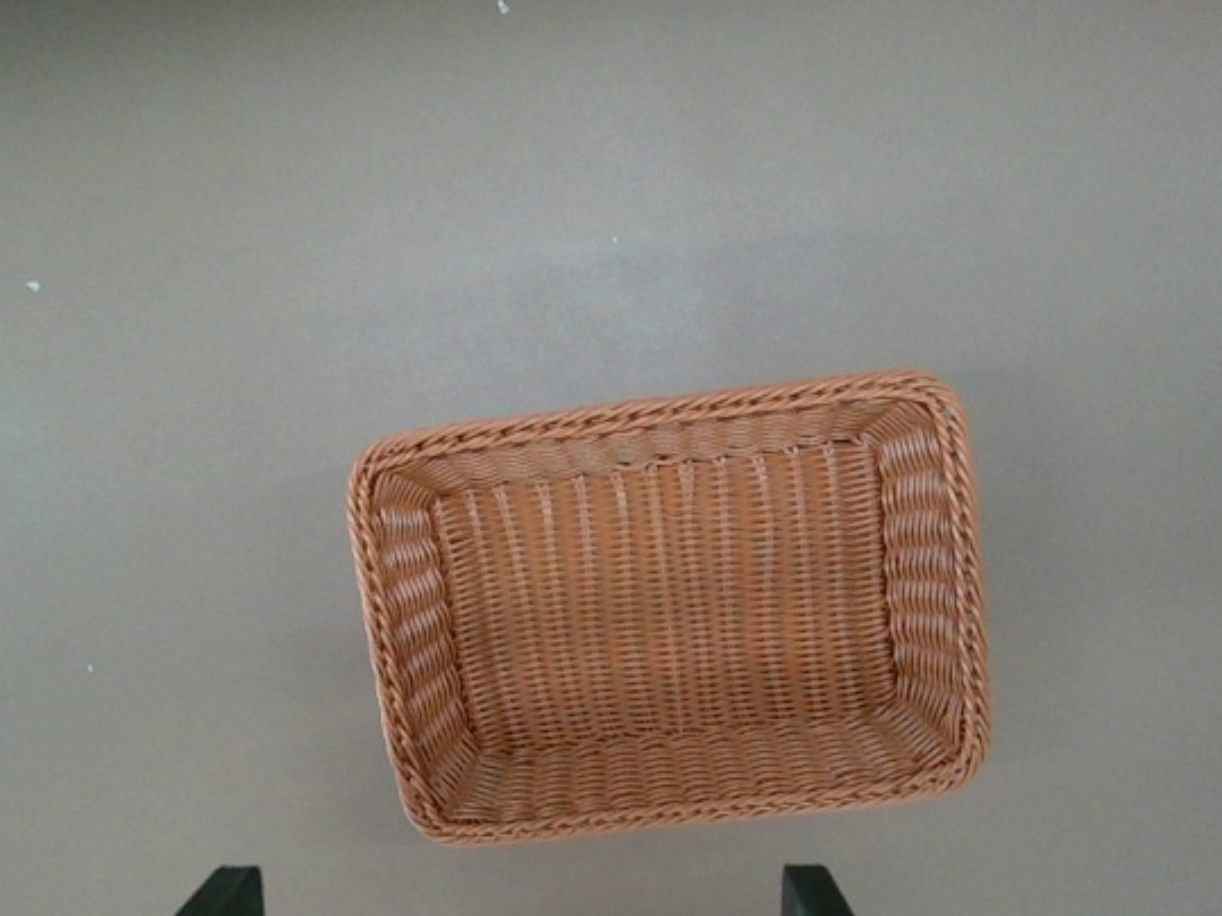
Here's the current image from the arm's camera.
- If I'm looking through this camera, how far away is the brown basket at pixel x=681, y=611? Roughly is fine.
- 56 centimetres or so.
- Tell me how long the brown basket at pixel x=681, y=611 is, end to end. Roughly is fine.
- Estimated 34 centimetres.
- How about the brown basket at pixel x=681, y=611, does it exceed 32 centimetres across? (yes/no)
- No.
